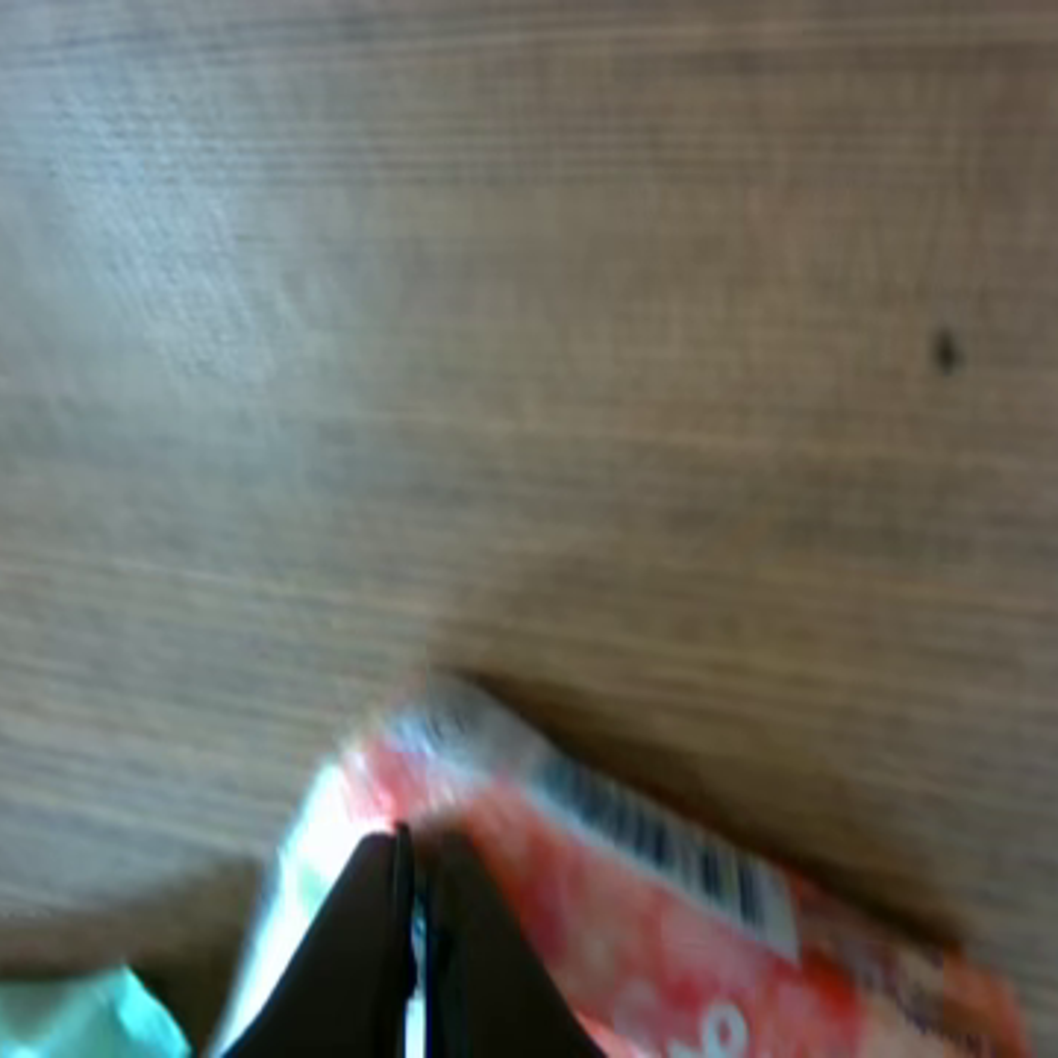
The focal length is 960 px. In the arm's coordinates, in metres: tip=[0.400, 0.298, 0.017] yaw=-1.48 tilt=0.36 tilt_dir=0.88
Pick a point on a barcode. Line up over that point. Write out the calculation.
Barcode: at (683, 853)
Going straight down, the gripper lands at: (448, 811)
Offset right in the image ~ 0.026 m
Offset up in the image ~ -0.003 m
Image right, in the arm's axes = (cos(yaw), sin(yaw)) = (cos(-1.48), sin(-1.48)) = (0.091, -0.996)
Image up, in the arm's axes = (-sin(yaw), cos(yaw)) = (0.996, 0.091)
Move = offset right * image right + offset up * image up = 0.026 * (0.091, -0.996) + (-0.003) * (0.996, 0.091) = (-0.001, -0.026) m
Target = tip + move = (0.400, 0.298) + (-0.001, -0.026) = (0.399, 0.272) m
Distance to move = sqrt((-0.001)**2 + (-0.026)**2) = 0.026 m
Lined up before the move (within 0.02 m)? 0.026 >= 0.02, so no
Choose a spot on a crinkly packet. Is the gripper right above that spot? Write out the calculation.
Crinkly packet: at (709, 959)
Going straight down, the gripper lands at: (448, 811)
Offset right in the image ~ 0.029 m
Offset up in the image ~ -0.011 m
Image right, in the arm's axes = (cos(yaw), sin(yaw)) = (cos(-1.48), sin(-1.48)) = (0.091, -0.996)
Image up, in the arm's axes = (-sin(yaw), cos(yaw)) = (0.996, 0.091)
Move = offset right * image right + offset up * image up = 0.029 * (0.091, -0.996) + (-0.011) * (0.996, 0.091) = (-0.008, -0.030) m
Target = tip + move = (0.400, 0.298) + (-0.008, -0.030) = (0.392, 0.268) m
Distance to move = sqrt((-0.008)**2 + (-0.030)**2) = 0.031 m
Lined up (within 0.02 m)? 0.031 >= 0.02, so no
